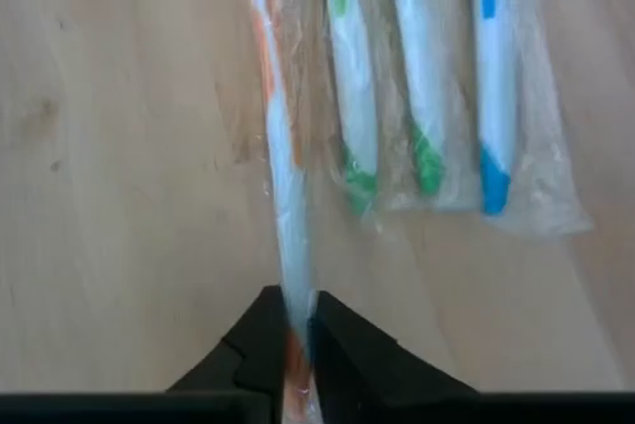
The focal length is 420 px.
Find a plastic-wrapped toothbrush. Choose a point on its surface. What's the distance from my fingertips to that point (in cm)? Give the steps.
Where the fingertips would meet: at (297, 307), depth ≈ 11.0 cm
Plastic-wrapped toothbrush: at (347, 21), depth ≈ 13.1 cm
Forward = object depth - fingertip depth = 13.1 - 11.0 = 2.1 cm
Right of the fingertips ≈ 1.8 cm
Down from the fingertips ≈ -8.7 cm
Total distance = sqrt(forward^2 + right^2 + down^2) = sqrt(2.1^2 + 1.8^2 + (-8.7)^2) = 9.1 cm
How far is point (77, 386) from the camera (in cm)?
11.5
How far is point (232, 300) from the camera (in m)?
0.121
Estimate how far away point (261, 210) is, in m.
0.126
